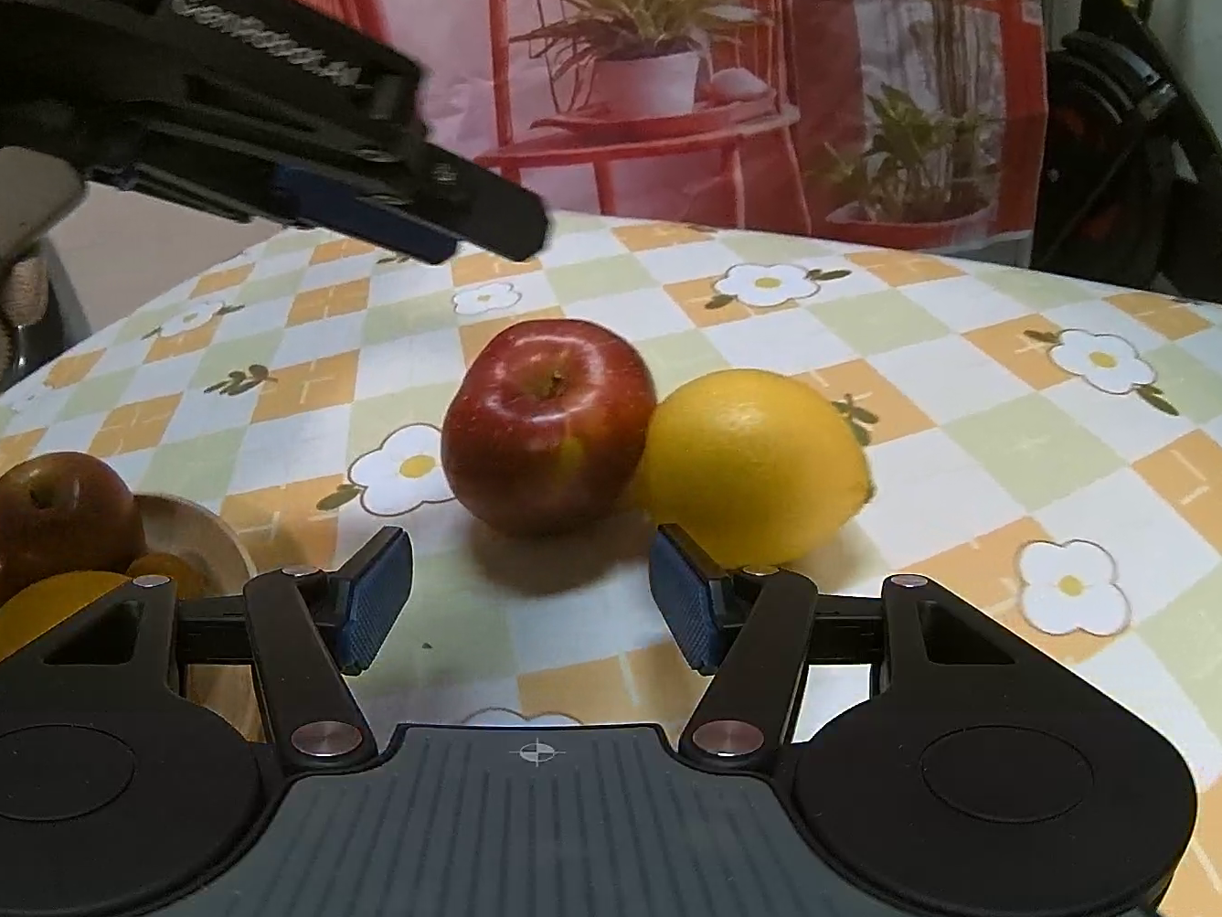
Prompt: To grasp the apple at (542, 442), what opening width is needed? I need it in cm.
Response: About 5.6 cm across.

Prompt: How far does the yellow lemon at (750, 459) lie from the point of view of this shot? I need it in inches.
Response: I'd say 6.2 in.

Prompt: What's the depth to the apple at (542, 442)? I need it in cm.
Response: Looks like 18.0 cm.

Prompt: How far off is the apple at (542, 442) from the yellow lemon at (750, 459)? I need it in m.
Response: Looks like 0.055 m.

